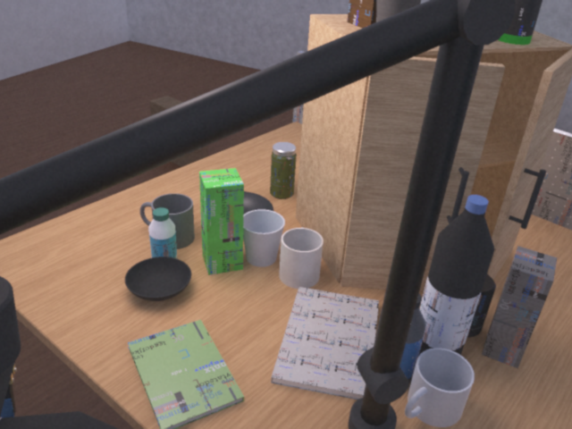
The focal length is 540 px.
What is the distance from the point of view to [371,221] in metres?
0.994

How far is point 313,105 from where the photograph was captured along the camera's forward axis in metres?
1.092

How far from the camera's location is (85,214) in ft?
4.136

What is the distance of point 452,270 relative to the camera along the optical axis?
811mm

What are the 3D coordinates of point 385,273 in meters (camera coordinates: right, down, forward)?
(0.198, 0.116, 1.057)

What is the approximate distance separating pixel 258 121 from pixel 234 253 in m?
0.650

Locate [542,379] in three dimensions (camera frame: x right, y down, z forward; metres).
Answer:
(0.440, 0.283, 0.901)

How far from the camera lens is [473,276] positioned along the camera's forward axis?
0.808 meters

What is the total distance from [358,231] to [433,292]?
0.204 m

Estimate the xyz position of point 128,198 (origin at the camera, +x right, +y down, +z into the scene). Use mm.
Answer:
(-381, -38, 1326)

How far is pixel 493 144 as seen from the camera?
114.2 centimetres

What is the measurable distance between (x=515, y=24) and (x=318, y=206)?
0.508 metres

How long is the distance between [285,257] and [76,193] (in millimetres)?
641

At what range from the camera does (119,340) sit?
93.7 centimetres

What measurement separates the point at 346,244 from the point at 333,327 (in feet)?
0.540

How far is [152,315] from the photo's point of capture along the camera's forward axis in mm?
991

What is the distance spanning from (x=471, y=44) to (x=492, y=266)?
0.674 m

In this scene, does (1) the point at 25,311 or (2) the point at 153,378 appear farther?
(1) the point at 25,311

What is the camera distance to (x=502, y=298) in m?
0.870
